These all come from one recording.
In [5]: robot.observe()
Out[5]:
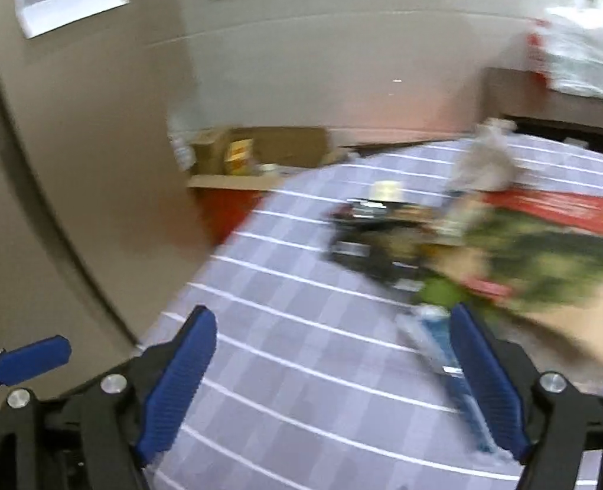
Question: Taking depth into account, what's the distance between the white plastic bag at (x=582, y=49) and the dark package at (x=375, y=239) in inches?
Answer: roughly 31.2 inches

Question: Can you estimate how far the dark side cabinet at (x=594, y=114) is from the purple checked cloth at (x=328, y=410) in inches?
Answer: roughly 31.0 inches

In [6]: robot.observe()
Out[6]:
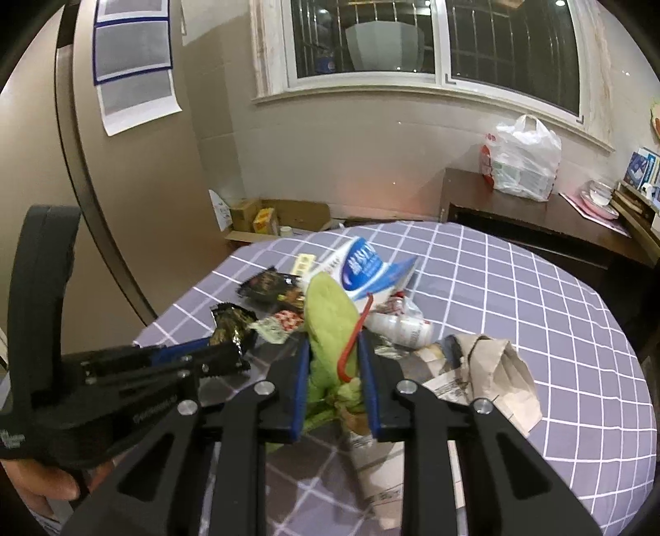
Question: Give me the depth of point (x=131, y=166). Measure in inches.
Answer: roughly 19.9 inches

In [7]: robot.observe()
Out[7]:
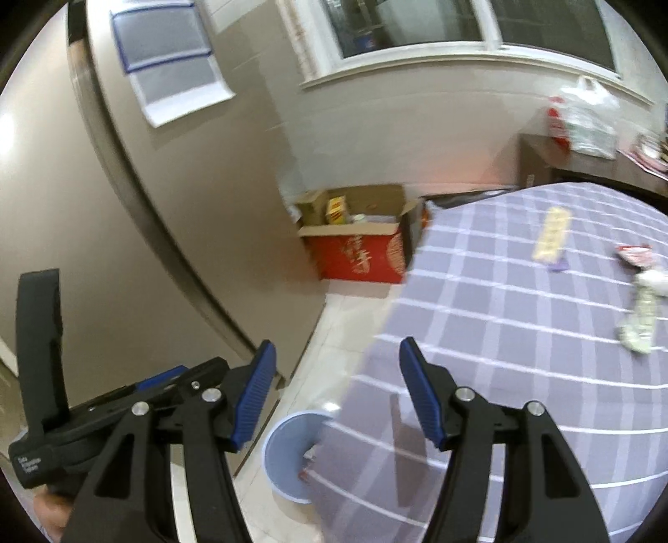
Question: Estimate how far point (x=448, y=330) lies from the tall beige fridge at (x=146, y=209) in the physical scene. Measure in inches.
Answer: roughly 23.7 inches

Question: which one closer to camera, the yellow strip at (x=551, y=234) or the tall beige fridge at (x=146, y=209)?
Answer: the yellow strip

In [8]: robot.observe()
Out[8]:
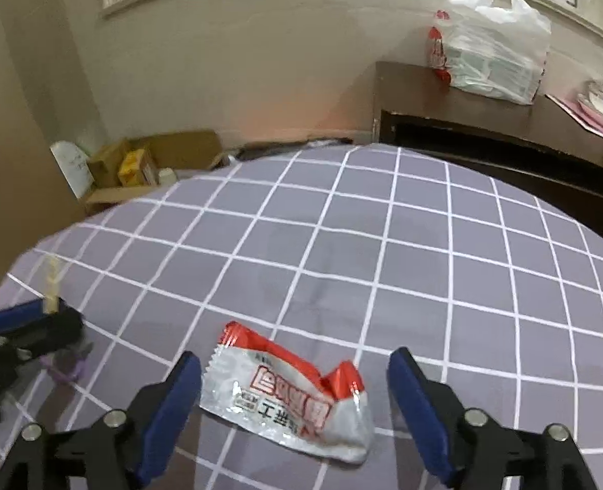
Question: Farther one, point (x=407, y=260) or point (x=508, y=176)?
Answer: point (x=508, y=176)

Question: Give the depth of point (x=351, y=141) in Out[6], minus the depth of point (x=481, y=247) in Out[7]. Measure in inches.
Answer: 28.4 inches

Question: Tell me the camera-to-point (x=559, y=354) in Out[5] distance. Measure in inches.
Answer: roughly 6.0 inches

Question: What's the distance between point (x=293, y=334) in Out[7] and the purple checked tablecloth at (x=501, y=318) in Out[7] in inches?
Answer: roughly 34.0 inches

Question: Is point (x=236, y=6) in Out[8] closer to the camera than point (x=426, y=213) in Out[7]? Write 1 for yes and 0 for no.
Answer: 1

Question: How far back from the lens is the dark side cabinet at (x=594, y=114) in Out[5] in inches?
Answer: roughly 21.5 inches

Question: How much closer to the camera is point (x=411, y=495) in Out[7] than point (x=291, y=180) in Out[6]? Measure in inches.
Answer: 41.2 inches

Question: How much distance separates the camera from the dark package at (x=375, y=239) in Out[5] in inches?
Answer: roughly 10.2 inches

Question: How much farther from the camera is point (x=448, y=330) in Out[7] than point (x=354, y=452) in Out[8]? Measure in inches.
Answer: 2.4 inches

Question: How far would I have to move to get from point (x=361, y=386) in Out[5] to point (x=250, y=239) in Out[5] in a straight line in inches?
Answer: roughly 6.3 inches

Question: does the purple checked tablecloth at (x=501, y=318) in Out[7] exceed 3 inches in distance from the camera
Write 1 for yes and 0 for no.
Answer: 1

